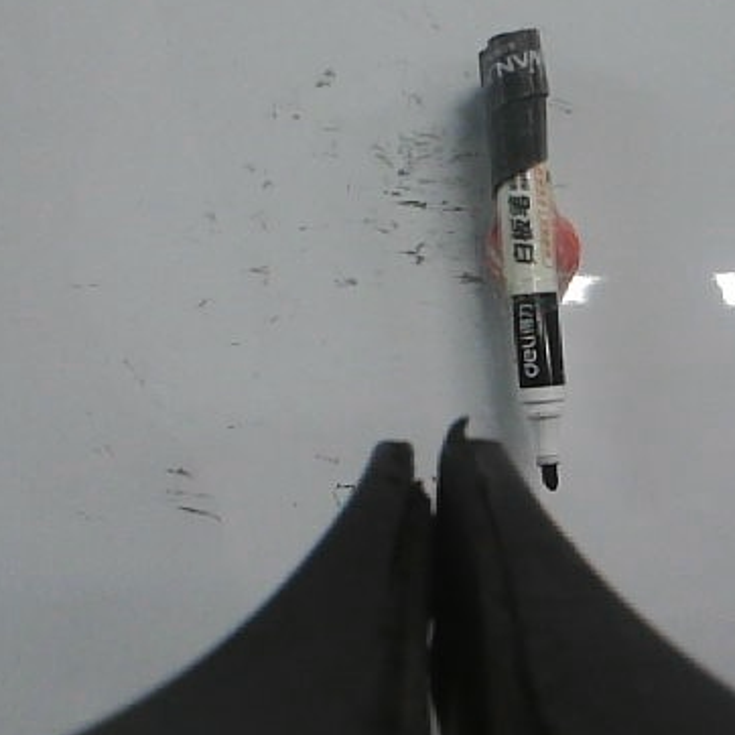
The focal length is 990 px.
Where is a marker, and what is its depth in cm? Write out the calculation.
Position in the image: (512, 72)
Edges: (513, 32), (552, 487)
Apparent size = √((552 − 513)² + (487 − 32)²) = 457 px
Real size ≈ 13.9 cm
Depth = focal length × real size / apparent size = 990 × 13.9 / 457 = 30.1 cm
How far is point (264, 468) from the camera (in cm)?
31.8
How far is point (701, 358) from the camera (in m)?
0.318
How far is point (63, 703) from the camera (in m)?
0.314
